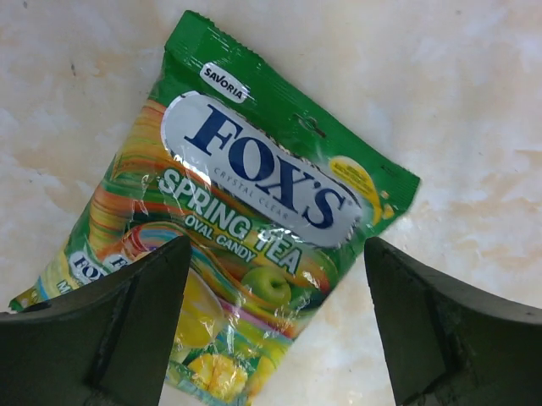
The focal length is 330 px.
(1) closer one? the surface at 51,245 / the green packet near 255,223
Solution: green packet near 255,223
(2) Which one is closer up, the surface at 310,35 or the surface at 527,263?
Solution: surface at 310,35
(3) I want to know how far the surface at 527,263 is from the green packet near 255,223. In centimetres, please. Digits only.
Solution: 16.2
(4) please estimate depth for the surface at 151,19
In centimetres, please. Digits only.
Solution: 16.1
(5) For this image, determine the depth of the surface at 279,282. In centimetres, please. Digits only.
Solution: 15.2
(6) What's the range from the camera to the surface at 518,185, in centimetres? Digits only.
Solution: 18.1
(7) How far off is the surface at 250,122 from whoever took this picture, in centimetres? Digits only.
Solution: 15.1
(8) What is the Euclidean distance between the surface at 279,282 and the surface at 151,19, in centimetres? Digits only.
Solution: 14.2
